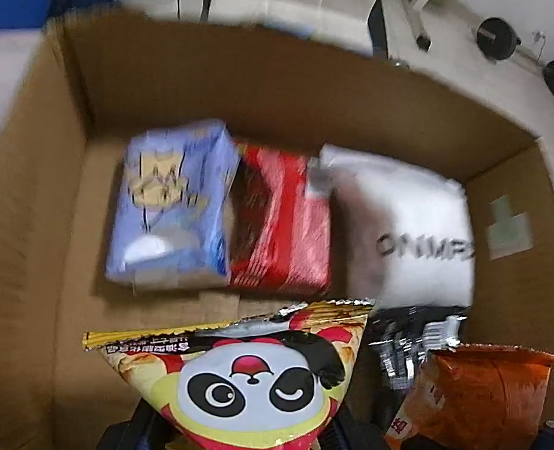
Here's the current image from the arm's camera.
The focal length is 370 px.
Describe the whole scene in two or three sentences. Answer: The view looks down into an open cardboard box holding several packaged items, including a blue pack with a cartoon animal, a red pack, a white package with dark lettering and an orange packet. A colorful bag with a panda face is in the foreground, near the dark gripper tips. A pale floor is visible beyond the box.
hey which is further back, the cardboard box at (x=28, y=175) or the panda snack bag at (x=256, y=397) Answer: the cardboard box
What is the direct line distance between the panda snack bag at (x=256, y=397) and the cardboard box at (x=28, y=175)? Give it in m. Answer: 0.157 meters
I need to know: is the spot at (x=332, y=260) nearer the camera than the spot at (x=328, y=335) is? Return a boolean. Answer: false
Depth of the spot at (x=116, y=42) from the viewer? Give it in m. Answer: 0.173 meters
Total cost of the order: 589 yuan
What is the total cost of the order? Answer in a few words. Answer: 589 yuan
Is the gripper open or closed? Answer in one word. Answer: Open
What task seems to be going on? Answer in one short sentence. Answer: Packaged items seem to be being put into or taken out of a cardboard box.
